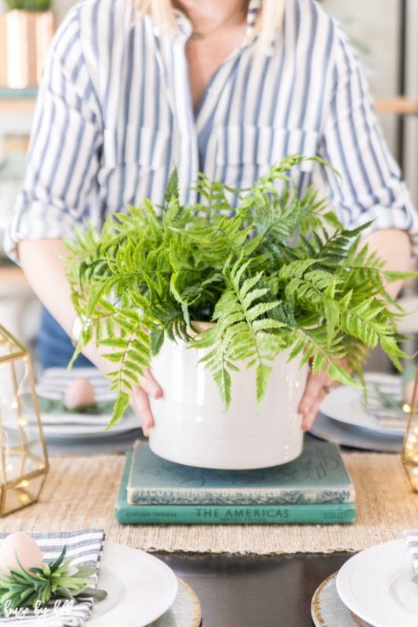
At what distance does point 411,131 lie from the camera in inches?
117

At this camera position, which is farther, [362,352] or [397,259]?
[397,259]

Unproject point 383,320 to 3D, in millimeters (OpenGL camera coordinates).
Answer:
(187, -7, -784)

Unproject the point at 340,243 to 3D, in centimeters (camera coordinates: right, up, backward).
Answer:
(14, 8, -80)

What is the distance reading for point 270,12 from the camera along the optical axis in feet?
4.24

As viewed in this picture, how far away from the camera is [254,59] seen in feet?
4.45

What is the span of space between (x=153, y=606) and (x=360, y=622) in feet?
0.54

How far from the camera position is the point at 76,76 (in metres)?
1.25

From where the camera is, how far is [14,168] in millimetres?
2648

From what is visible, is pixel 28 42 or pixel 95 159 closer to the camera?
pixel 95 159

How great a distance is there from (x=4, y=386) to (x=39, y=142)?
57 centimetres

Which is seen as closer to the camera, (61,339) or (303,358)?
(303,358)

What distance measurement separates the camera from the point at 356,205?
1339mm

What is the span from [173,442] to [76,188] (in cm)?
63

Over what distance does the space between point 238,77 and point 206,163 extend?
6.6 inches

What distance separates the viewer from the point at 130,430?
108cm

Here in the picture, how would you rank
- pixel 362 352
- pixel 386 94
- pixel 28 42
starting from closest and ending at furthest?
pixel 362 352 < pixel 28 42 < pixel 386 94

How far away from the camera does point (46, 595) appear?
22.1 inches

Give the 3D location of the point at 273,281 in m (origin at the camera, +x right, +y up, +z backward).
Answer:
(0.06, 0.03, -0.71)

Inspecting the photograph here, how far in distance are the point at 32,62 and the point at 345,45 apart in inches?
58.3

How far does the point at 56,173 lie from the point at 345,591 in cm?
88

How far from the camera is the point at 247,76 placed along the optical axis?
4.47 ft

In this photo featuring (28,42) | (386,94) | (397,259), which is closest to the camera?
(397,259)
